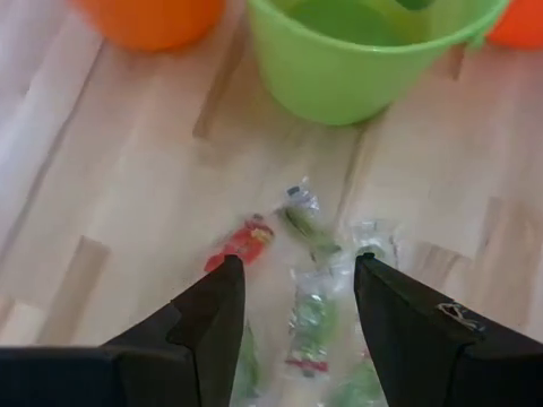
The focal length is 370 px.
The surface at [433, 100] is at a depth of 28 centimetres.
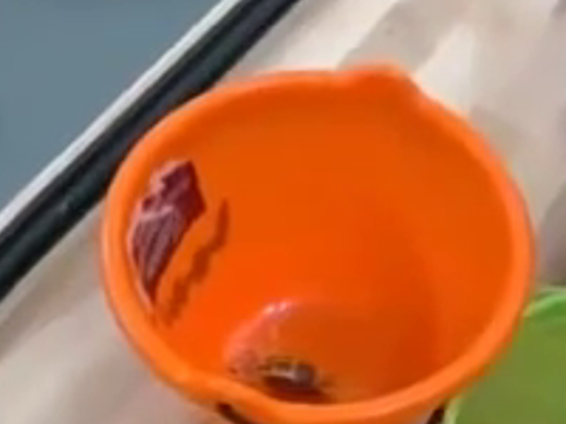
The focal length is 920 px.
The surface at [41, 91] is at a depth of 175 centimetres.
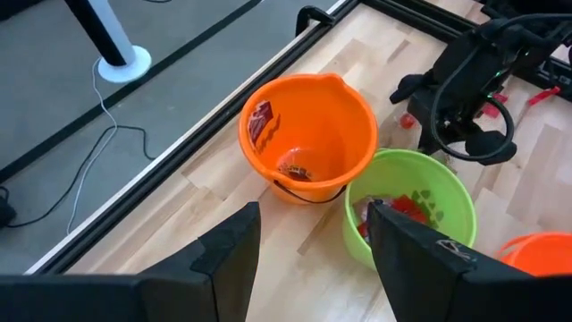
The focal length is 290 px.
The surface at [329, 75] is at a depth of 38 centimetres.
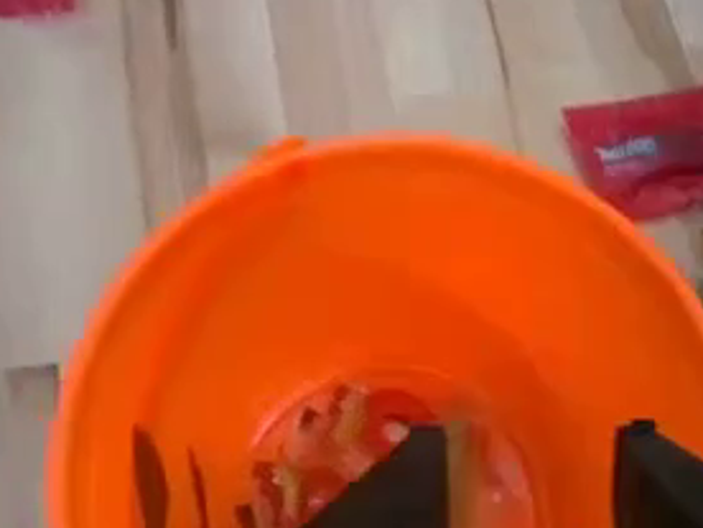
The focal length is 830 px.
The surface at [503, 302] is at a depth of 23 centimetres.
